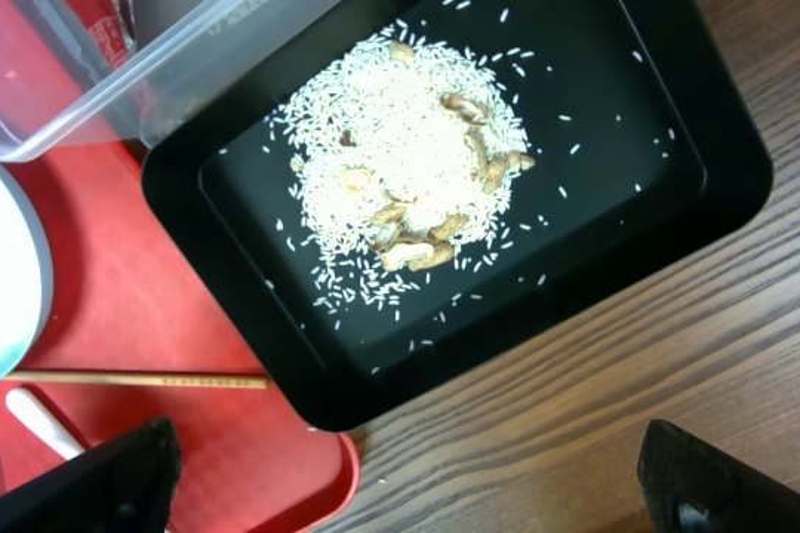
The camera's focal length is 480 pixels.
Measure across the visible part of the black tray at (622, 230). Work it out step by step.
Physical size ≈ 27.2 cm
Edges: (210, 288), (703, 29)
Apparent size = √((703 - 210)² + (288 - 29)²) = 557 px
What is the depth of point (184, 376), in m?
0.320
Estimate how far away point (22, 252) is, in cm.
30.8
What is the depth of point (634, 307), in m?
0.277
